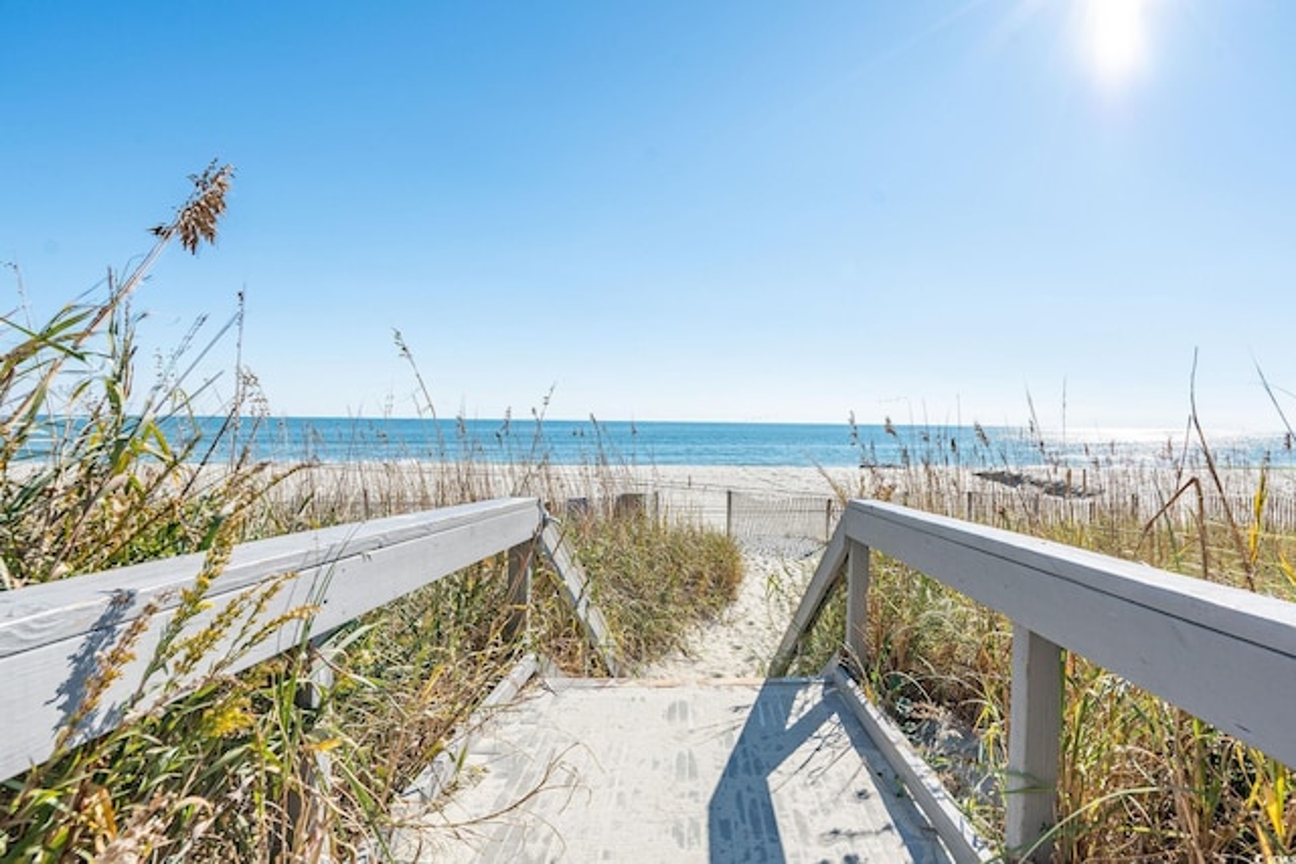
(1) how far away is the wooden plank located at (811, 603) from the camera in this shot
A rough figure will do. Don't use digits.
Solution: Four hundred eighty-two centimetres.
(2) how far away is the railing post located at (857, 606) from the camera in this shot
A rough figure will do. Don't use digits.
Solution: Four hundred twenty-three centimetres.
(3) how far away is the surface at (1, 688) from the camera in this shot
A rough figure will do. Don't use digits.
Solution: One hundred fifty-eight centimetres.
